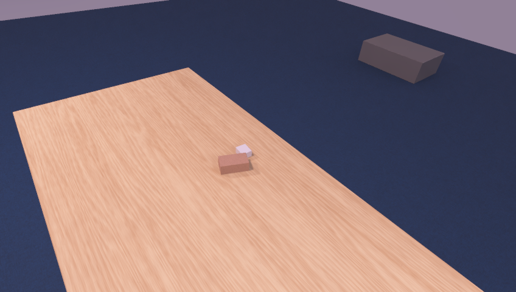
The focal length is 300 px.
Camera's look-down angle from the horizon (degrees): 39°
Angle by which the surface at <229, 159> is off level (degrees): 0°
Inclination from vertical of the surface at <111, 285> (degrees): 90°
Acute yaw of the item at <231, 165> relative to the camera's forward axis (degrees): 73°
